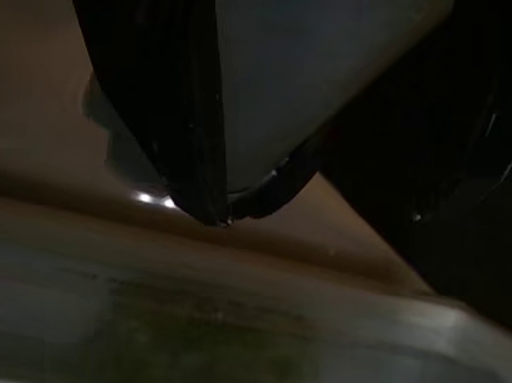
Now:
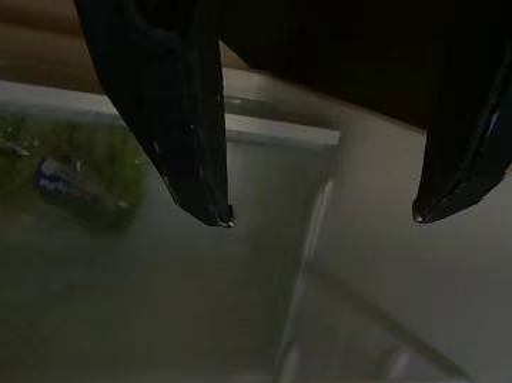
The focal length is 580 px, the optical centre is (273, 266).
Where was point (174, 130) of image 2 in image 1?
on the gripper
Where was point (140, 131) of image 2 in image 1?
on the gripper
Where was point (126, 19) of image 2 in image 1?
on the gripper
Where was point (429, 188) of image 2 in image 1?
on the gripper
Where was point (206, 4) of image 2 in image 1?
on the gripper
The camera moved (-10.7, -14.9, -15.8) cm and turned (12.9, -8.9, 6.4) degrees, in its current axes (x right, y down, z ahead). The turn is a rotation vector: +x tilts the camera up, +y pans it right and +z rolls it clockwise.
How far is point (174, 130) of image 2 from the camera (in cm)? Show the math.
In image 1: it moves with the camera, so can't triangulate
Estimated depth ≈ 8.1 cm
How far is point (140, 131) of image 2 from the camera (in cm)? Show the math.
In image 1: it moves with the camera, so can't triangulate
Estimated depth ≈ 8.2 cm
